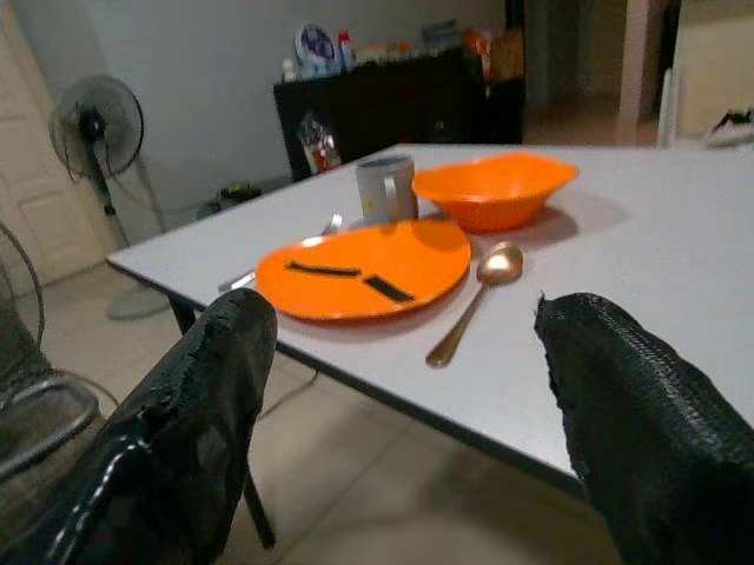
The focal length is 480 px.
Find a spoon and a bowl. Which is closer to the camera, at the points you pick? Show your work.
Spoon: pixel (501, 265), depth ≈ 43.1 cm
Bowl: pixel (473, 187), depth ≈ 61.7 cm
Compare the depths: 43.1 < 61.7
Answer: spoon
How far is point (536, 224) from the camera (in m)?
0.552
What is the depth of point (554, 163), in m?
0.576
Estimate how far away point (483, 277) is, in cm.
43.5
